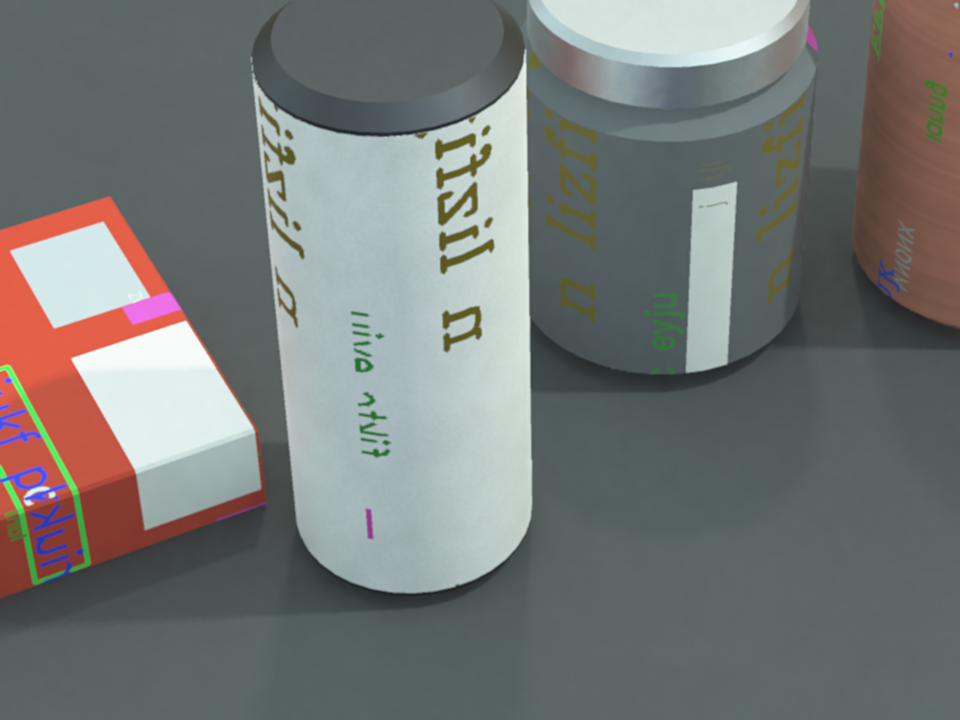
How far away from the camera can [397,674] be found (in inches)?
22.11

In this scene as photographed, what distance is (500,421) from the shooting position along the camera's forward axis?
0.551 metres

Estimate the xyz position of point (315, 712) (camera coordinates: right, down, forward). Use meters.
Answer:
(-0.035, 0.074, 0.554)

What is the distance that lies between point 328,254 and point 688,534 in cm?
12.5

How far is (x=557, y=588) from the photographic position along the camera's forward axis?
0.579 meters

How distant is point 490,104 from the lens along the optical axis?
49.6cm

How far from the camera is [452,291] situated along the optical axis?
1.700 ft

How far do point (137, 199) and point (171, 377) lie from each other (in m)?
0.101

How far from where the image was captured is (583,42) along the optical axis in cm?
57.2

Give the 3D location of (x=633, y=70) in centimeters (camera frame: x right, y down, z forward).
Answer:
(3.3, -6.3, 56.8)

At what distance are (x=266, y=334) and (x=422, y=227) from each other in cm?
14.7

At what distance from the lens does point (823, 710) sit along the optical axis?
55.1 centimetres

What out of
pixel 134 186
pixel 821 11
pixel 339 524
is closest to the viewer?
pixel 339 524

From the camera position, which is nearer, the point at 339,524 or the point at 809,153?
the point at 339,524

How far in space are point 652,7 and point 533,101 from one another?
0.114 ft

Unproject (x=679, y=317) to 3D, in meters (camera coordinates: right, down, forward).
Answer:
(0.046, -0.010, 0.610)

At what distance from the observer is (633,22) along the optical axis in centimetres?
57.5

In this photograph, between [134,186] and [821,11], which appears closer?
[134,186]

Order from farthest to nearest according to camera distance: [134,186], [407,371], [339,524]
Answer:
[134,186], [339,524], [407,371]

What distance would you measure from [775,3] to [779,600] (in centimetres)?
13.1

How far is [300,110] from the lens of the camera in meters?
0.493

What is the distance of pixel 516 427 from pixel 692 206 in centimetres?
7.0

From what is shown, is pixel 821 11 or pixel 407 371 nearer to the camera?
pixel 407 371
